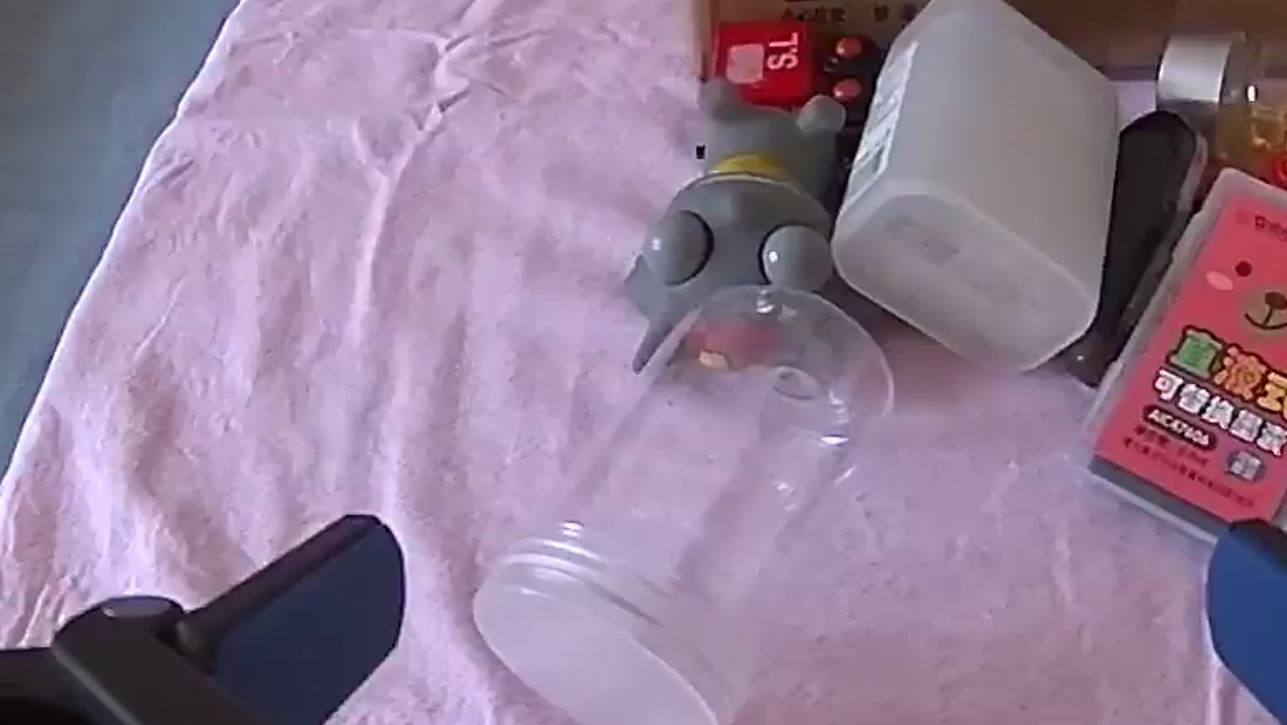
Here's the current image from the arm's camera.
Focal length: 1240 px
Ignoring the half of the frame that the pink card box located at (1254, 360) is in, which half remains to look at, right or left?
left
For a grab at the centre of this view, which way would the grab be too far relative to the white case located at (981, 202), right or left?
left
